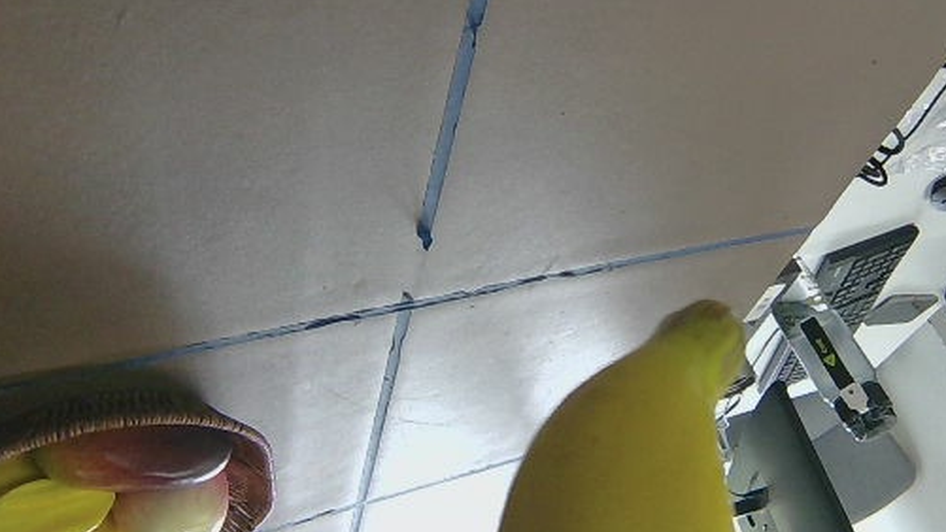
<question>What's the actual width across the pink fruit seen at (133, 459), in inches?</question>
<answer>1.7 in</answer>
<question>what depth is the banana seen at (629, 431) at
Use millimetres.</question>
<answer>202 mm</answer>
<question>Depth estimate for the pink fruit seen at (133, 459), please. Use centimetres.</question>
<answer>56.8 cm</answer>
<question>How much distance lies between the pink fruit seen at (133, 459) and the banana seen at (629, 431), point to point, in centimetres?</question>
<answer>47.5 cm</answer>
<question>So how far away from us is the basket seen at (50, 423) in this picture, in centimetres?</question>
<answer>54.9 cm</answer>
